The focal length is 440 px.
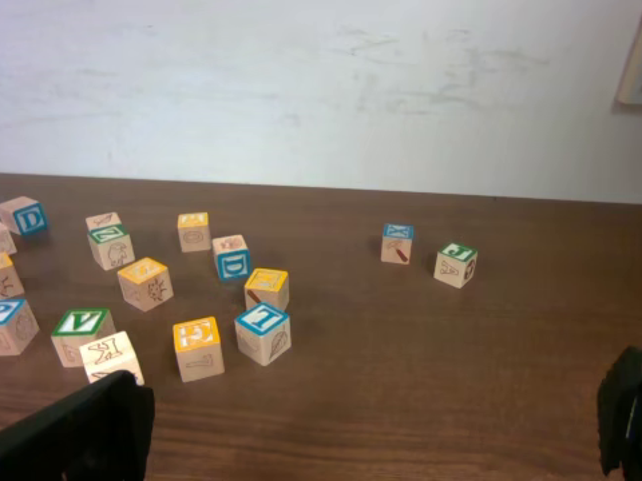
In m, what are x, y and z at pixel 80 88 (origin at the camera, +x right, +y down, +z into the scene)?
(-0.321, -0.204, 0.604)

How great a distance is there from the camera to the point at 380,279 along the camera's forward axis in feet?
1.428

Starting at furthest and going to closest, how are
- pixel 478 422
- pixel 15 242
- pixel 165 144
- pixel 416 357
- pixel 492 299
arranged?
pixel 165 144, pixel 15 242, pixel 492 299, pixel 416 357, pixel 478 422

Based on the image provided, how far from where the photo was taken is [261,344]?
1.054ft

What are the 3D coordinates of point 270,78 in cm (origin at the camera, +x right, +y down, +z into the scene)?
(-6.4, -21.3, 57.2)

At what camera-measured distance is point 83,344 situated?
0.326 m

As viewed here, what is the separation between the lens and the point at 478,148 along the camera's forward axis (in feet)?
1.940

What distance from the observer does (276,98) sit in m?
0.585

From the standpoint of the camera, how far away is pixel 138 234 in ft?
1.690

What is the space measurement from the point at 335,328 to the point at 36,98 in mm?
540

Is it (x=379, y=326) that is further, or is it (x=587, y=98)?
(x=587, y=98)

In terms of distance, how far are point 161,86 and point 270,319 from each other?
40.9 cm

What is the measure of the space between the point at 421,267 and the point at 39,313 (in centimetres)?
35.7

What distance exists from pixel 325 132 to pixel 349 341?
0.338m

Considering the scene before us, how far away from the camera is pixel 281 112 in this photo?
23.37 inches

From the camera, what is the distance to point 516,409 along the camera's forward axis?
0.969 feet

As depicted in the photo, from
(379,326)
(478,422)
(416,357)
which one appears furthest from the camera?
(379,326)

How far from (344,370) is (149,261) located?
203 millimetres

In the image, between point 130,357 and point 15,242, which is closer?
point 130,357

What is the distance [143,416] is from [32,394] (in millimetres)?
281

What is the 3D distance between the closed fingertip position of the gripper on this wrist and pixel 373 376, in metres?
0.242

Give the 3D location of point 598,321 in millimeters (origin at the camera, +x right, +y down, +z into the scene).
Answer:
(254, 74, 378)

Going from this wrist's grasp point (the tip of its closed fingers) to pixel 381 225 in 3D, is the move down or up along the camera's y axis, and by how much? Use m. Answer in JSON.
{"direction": "up", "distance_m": 0.054}

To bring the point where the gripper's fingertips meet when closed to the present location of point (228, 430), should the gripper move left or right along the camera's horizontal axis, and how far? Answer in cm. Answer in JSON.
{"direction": "left", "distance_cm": 6.7}

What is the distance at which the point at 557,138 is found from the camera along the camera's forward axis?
0.572 meters

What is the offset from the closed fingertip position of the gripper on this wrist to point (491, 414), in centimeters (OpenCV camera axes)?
(11.1, 8.6, 19.7)

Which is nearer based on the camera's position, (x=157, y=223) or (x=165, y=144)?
(x=157, y=223)
